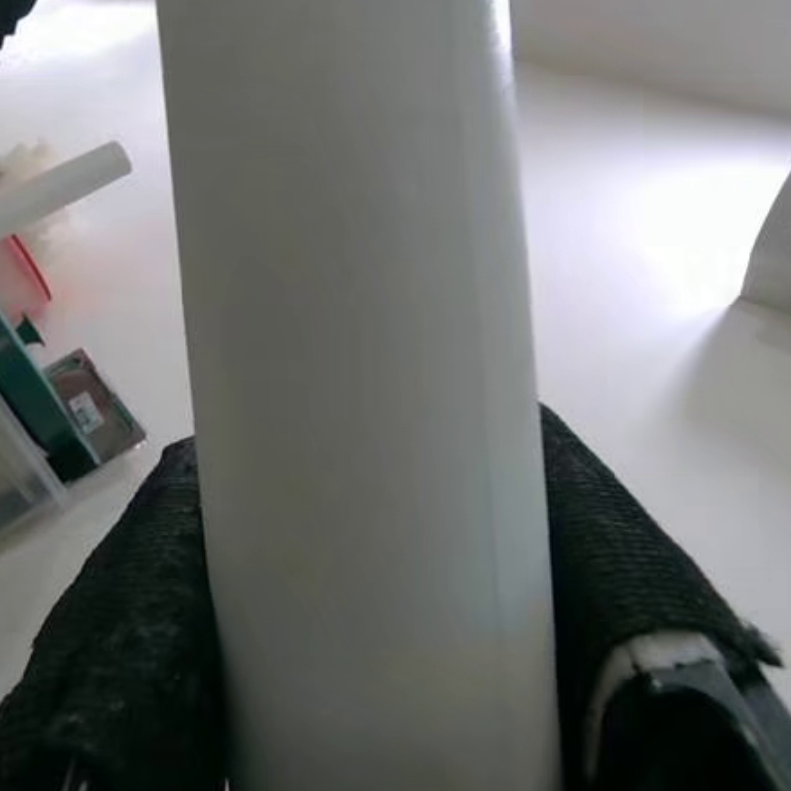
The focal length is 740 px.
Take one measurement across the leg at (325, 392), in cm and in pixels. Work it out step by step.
Real size ~ 3.0 cm
Edges: (193, 403), (533, 377)
Size in pixels = sqrt((533 - 193)**2 + (403 - 377)**2) = 341 px
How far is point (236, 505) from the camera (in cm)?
6.2
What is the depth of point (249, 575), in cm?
6.2
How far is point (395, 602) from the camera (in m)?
0.06
